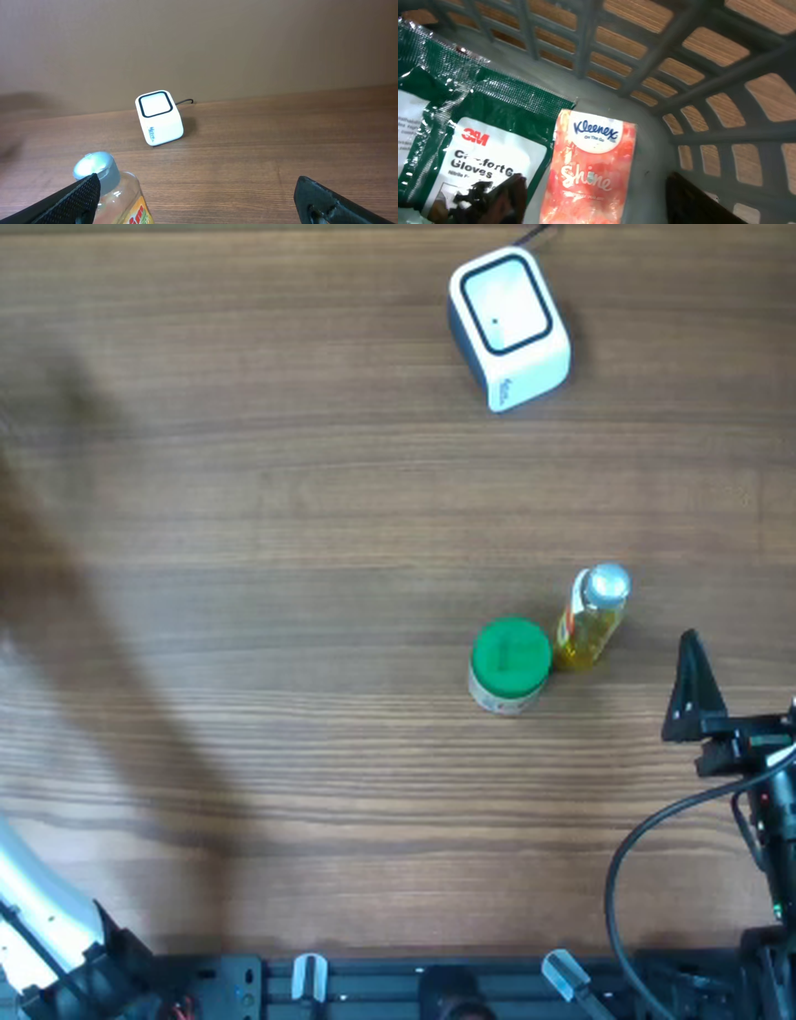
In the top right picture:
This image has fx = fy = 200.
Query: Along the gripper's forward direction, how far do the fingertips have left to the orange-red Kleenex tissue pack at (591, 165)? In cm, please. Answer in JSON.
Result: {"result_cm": 3.0}
